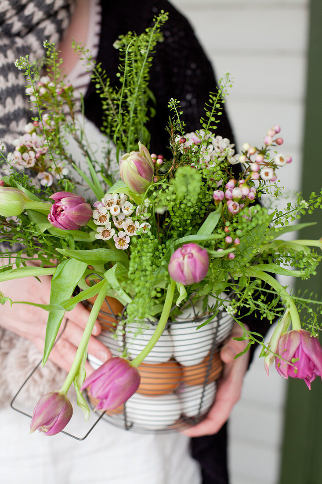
<question>Looking at the tulip stem seen at (85, 338), how wide is it, in inches?</question>
<answer>0.3</answer>
<question>For this image, determine the depth of the brown egg seen at (106, 310). Use inches.</question>
<answer>23.2</answer>
<question>Tell me the width of the wire basket in the real world. Use inches.</question>
<answer>7.5</answer>
